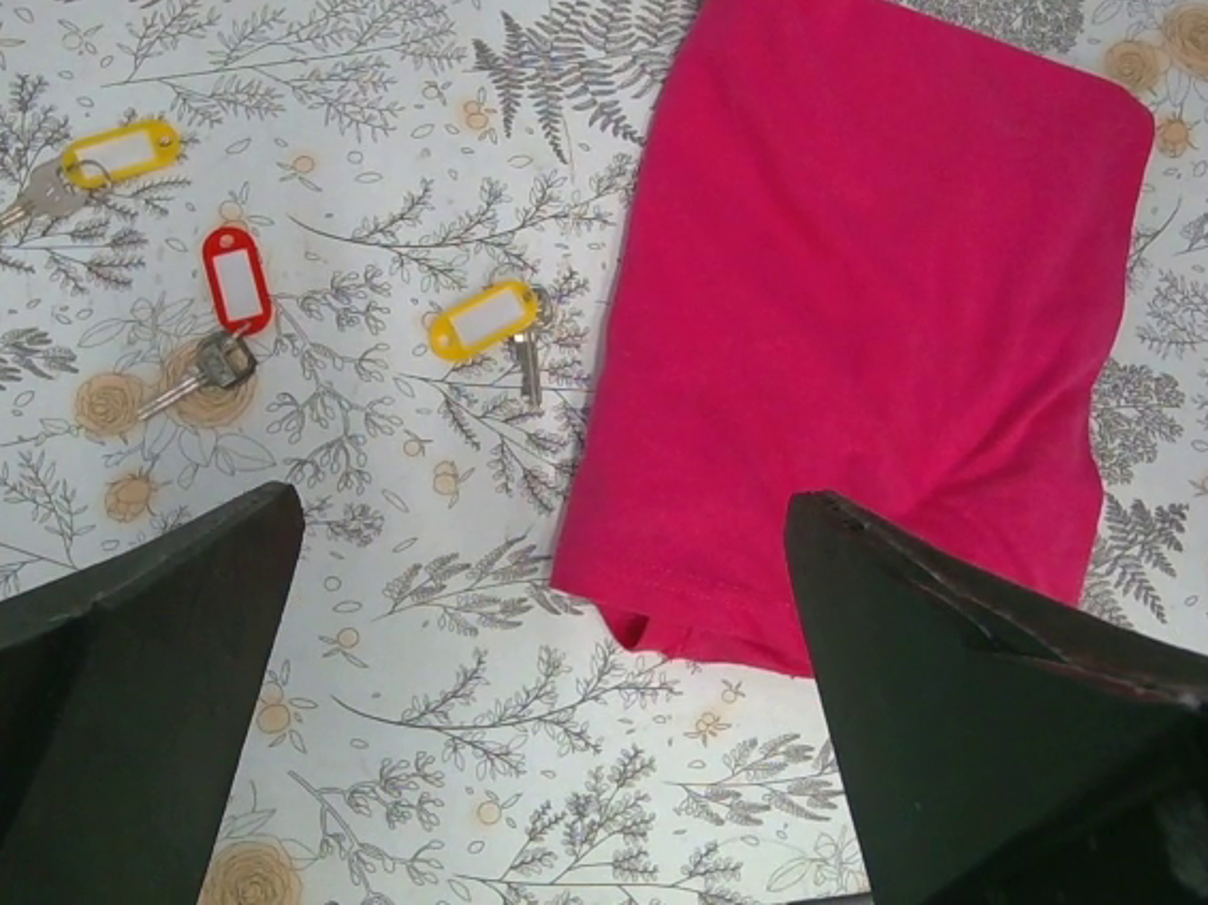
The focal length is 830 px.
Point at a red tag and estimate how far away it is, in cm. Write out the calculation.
Position in the image: (244, 306)
Endpoints: (223, 230), (251, 335)
Span in the image = √((251 − 223)² + (335 − 230)²) = 109 px
True span ≈ 4.8 cm
Distance from the camera = focal length × true span ÷ span in the image = 830 × 4.8 ÷ 109 = 36.6 cm
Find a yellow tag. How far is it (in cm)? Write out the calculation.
Position in the image: (124, 152)
Endpoints: (64, 172), (178, 135)
Span in the image = √((178 − 64)² + (172 − 135)²) = 120 px
True span ≈ 4.9 cm
Distance from the camera = focal length × true span ÷ span in the image = 830 × 4.9 ÷ 120 = 33.9 cm
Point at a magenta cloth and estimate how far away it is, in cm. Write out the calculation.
Position in the image: (869, 302)
Endpoints: (622, 272), (1096, 375)
Span in the image = √((1096 − 622)² + (375 − 272)²) = 485 px
True span ≈ 21.1 cm
Distance from the camera = focal length × true span ÷ span in the image = 830 × 21.1 ÷ 485 = 36.1 cm
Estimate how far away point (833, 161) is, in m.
0.360
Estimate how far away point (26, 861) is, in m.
0.075
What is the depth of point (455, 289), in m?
0.357
